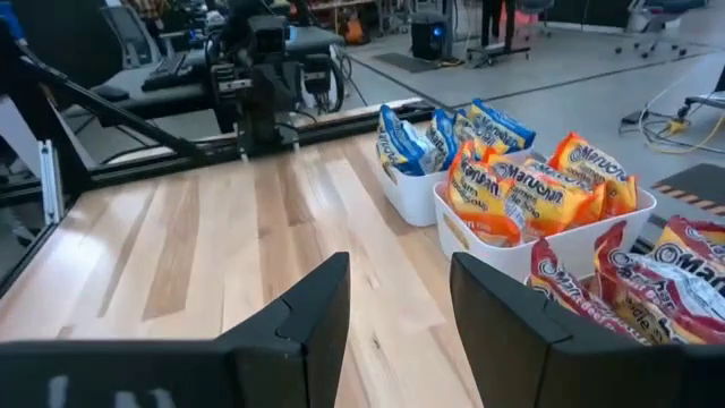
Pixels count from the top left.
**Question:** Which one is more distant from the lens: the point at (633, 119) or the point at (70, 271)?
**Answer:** The point at (633, 119).

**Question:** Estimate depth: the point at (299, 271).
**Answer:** 0.431 meters.

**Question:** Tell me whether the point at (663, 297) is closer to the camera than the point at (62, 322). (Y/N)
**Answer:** Y.

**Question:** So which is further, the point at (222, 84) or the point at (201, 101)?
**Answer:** The point at (201, 101).

